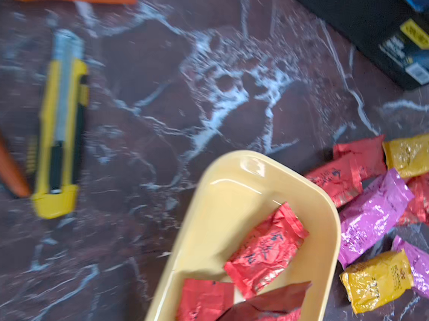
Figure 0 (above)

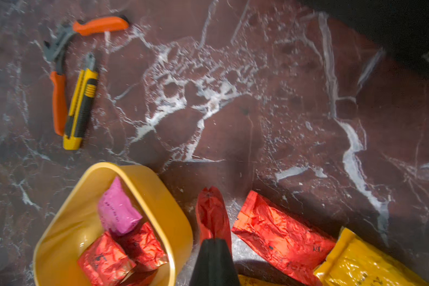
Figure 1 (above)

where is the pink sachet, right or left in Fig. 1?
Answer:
left
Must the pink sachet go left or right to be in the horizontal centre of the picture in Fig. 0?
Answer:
left
